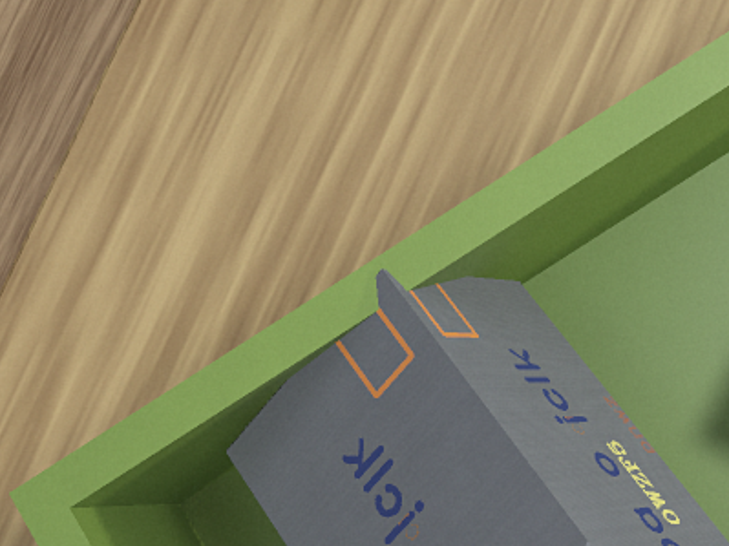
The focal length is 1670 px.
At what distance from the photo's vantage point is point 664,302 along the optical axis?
22.15 inches

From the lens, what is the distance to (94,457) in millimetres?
465

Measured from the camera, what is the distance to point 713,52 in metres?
0.453

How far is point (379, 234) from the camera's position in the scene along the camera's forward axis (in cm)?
58.4

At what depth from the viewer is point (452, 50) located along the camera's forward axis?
1.929 ft

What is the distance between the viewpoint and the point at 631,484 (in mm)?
456

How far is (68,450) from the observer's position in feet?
1.938

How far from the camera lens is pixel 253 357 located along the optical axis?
0.462m
